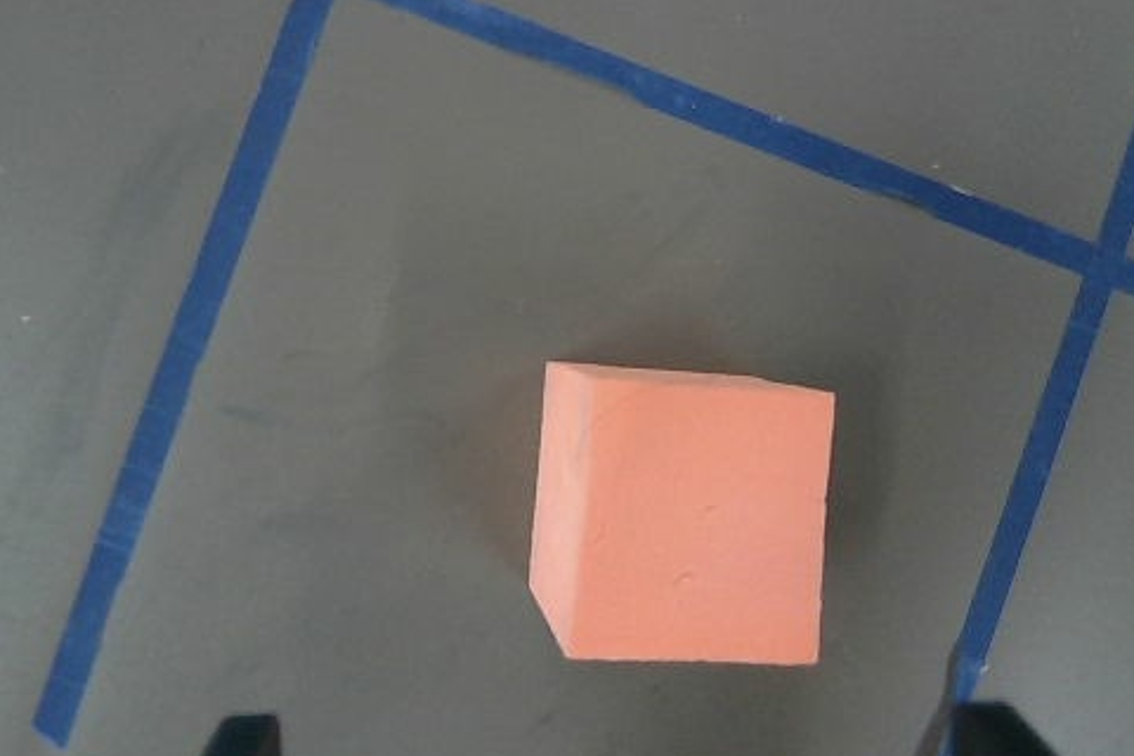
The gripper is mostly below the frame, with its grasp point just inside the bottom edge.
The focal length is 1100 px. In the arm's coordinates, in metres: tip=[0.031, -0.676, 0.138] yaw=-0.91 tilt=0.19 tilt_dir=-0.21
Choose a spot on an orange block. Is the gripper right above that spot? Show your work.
Orange block: at (681, 483)
Where the gripper would land: (502, 561)
Error right in the image ≈ 0.034 m
Error up in the image ≈ 0.027 m
Image right, in the arm's axes = (cos(yaw), sin(yaw)) = (cos(-0.91), sin(-0.91)) = (0.614, -0.790)
Image up, in the arm's axes = (-sin(yaw), cos(yaw)) = (0.790, 0.614)
Move = error right × image right + error up × image up = 0.034 × (0.614, -0.790) + 0.027 × (0.790, 0.614) = (0.042, -0.010) m
Goal = tip + move = (0.031, -0.676) + (0.042, -0.010) = (0.073, -0.686) m
Distance to move = √(0.042² + (-0.010)²) = 0.043 m
Lined up (within 0.02 m)? 0.043 ≥ 0.02, so no
